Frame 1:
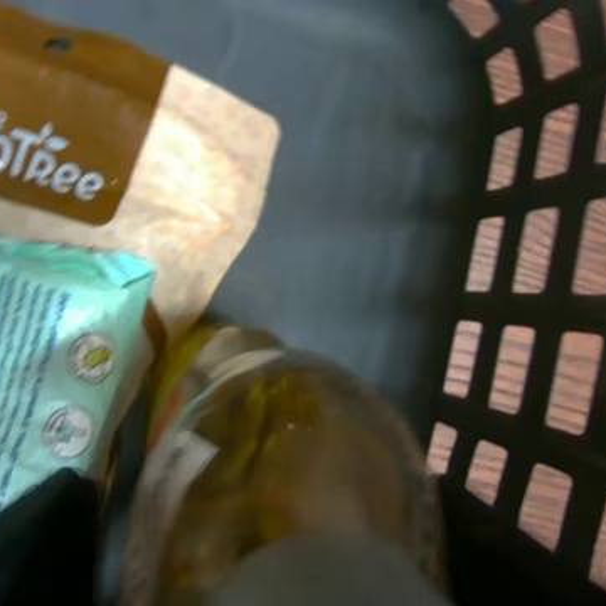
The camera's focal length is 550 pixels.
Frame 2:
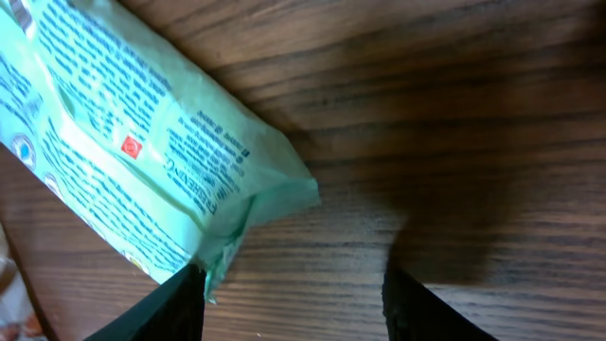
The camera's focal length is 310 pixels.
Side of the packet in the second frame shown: left.
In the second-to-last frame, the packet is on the left.
